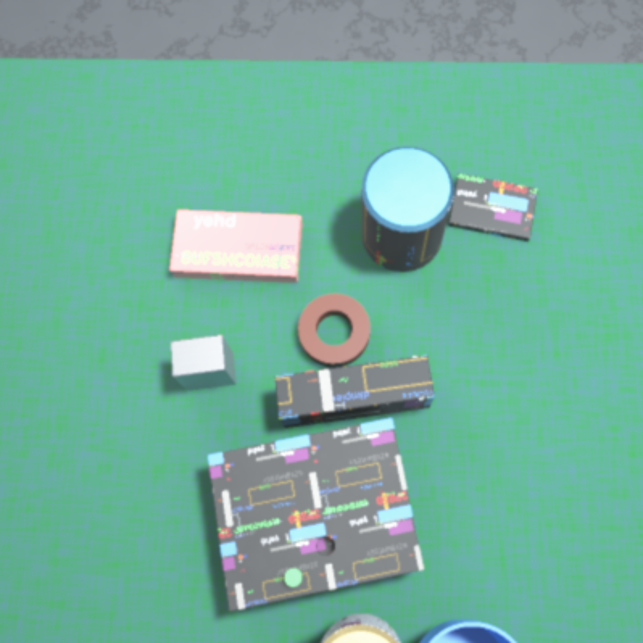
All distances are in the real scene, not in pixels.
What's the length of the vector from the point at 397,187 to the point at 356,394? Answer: 16.7 centimeters
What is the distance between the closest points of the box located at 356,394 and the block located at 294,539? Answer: 1.2 centimeters
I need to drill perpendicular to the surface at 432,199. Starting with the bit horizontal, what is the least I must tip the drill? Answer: 90°
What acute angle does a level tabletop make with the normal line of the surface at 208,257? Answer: 90°
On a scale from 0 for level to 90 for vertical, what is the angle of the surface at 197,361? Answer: 0°
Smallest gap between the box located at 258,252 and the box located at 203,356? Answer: 6.6 centimeters
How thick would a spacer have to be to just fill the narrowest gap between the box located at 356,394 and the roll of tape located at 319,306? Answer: 1.2 centimeters
